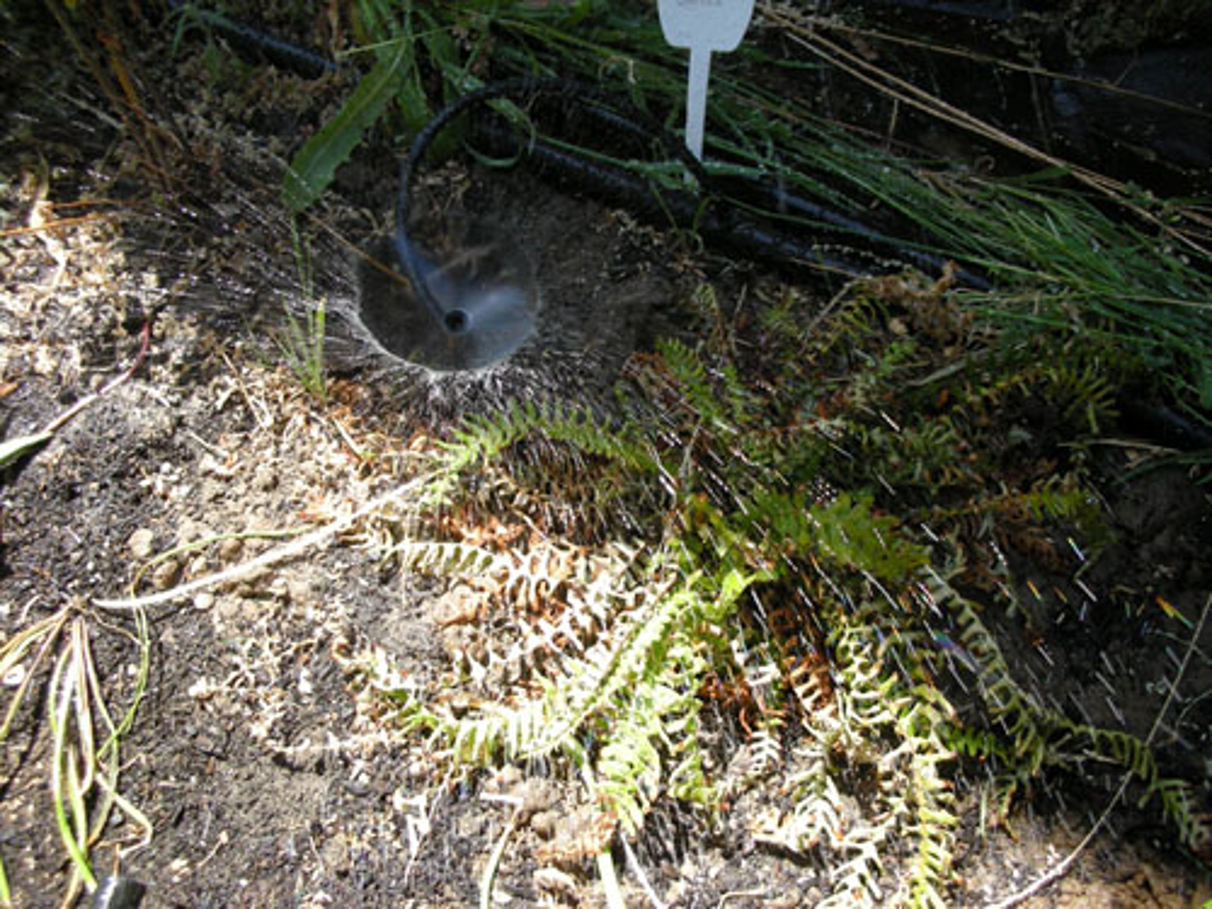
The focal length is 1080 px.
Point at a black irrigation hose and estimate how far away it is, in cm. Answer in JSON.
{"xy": [641, 190], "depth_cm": 49.8}
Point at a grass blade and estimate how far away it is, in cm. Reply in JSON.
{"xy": [342, 134], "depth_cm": 49.2}
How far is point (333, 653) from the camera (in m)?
0.391
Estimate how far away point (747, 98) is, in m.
0.535
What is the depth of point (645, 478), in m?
0.421
